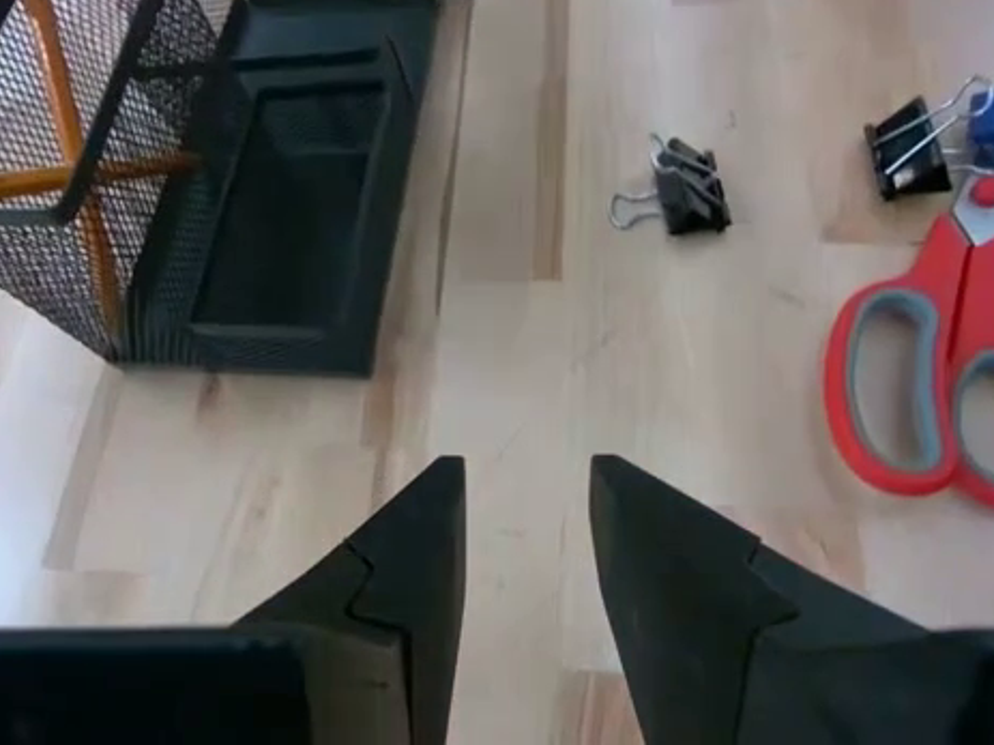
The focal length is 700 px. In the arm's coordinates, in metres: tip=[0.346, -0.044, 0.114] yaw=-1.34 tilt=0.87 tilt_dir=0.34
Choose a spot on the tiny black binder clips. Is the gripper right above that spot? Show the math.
Tiny black binder clips: pixel (690, 187)
Spot straight below the gripper: (549, 613)
Error right in the image: about 0.059 m
Error up in the image: about 0.137 m
Image right, in the arm's axes = (cos(yaw), sin(yaw)) = (cos(-1.34), sin(-1.34)) = (0.229, -0.973)
Image up, in the arm's axes = (-sin(yaw), cos(yaw)) = (0.973, 0.229)
Move = error right * image right + error up * image up = 0.059 * (0.229, -0.973) + 0.137 * (0.973, 0.229) = (0.147, -0.026) m
New position = tip + move = (0.346, -0.044) + (0.147, -0.026) = (0.493, -0.070) m
Length of the move = sqrt(0.147^2 + (-0.026)^2) = 0.149 m
Lined up (within 0.02 m)? 0.149 >= 0.02, so no
